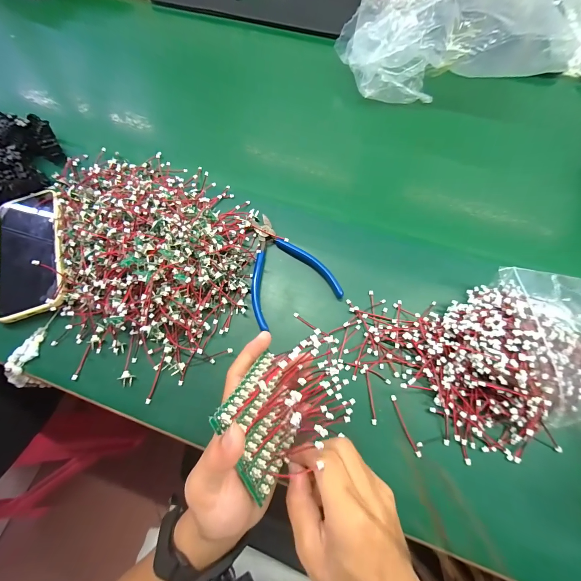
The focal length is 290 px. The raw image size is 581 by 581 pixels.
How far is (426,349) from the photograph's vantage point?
0.985ft

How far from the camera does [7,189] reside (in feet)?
1.256

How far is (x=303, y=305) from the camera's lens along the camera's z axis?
337 millimetres

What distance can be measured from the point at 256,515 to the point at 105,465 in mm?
855

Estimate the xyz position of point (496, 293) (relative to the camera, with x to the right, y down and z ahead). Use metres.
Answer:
(0.211, 0.003, 0.299)

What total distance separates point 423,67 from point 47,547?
1316 millimetres

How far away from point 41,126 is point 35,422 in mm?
538

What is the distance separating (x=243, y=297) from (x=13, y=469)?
774mm

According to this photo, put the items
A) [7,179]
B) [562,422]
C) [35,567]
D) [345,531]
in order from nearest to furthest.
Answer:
1. [345,531]
2. [562,422]
3. [7,179]
4. [35,567]

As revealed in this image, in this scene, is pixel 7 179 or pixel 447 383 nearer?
pixel 447 383

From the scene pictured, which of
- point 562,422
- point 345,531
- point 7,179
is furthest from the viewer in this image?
point 7,179

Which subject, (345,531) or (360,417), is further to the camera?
(360,417)

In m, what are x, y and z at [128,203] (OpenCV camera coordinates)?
(-0.185, -0.100, 0.333)

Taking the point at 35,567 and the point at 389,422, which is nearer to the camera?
the point at 389,422

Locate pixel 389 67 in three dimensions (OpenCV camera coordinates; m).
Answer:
(0.152, -0.344, 0.448)

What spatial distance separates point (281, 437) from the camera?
0.237 meters

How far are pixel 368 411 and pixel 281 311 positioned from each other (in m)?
0.139

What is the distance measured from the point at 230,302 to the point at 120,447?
2.664 feet

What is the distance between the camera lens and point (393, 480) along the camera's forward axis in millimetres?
272

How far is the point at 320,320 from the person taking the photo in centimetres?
33.1

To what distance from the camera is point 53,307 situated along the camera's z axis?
0.332 meters

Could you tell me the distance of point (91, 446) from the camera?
79.8 cm

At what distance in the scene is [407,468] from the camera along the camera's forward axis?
0.903 ft
